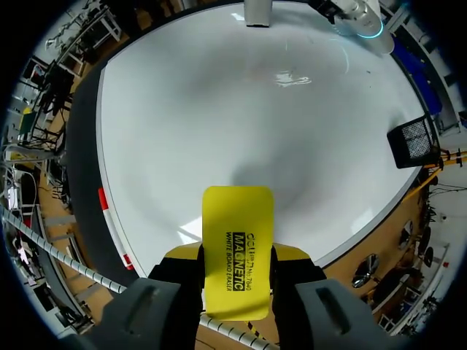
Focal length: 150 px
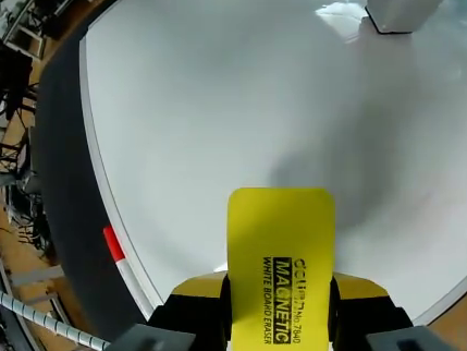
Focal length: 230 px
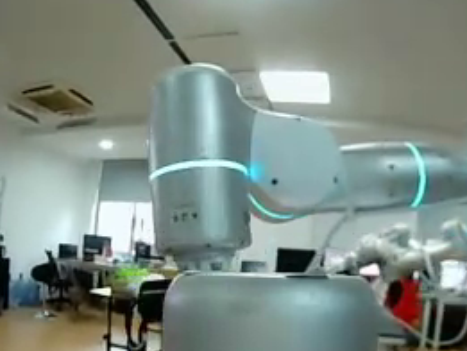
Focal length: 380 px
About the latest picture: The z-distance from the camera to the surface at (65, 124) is 4766 mm.
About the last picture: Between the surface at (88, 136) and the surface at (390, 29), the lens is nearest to the surface at (390, 29).
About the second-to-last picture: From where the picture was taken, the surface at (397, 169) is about 146 mm away.
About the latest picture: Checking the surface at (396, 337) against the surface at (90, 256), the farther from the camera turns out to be the surface at (90, 256).
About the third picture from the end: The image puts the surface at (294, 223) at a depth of 172 mm.
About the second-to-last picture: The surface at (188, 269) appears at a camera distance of 187 mm.
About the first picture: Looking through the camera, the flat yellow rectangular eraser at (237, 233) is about 95 mm away.
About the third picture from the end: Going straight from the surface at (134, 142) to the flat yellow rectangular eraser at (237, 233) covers 197 mm.
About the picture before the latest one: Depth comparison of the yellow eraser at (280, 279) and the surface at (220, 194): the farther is the surface at (220, 194).
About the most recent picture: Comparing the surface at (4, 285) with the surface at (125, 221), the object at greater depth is the surface at (125, 221).
